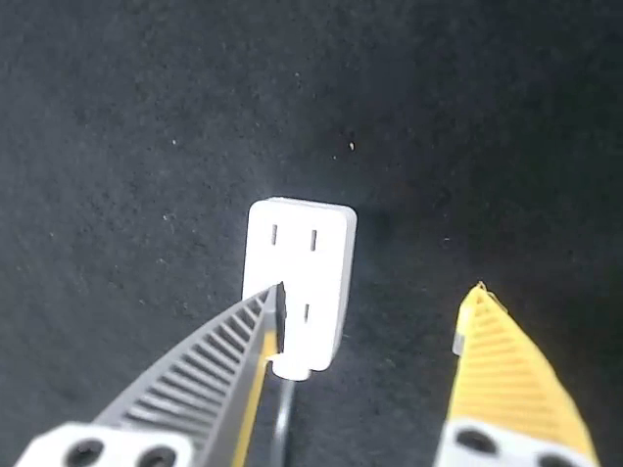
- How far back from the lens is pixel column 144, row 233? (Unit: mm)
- 170 mm.
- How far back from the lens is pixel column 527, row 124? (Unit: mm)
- 135 mm.
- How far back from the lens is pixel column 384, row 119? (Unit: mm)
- 144 mm.
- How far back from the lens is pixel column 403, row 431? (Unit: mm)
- 156 mm.
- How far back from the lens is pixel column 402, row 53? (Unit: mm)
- 140 mm.
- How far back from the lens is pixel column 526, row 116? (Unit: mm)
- 135 mm.
